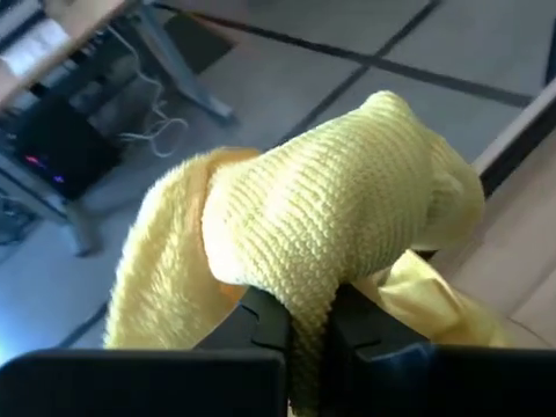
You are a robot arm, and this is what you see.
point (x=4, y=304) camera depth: 2.19 m.
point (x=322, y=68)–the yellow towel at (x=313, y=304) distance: 2.39 m.
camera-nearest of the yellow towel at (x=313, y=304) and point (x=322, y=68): The yellow towel at (x=313, y=304).
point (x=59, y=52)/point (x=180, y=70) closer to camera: Point (x=59, y=52).
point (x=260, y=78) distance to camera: 2.53 m.
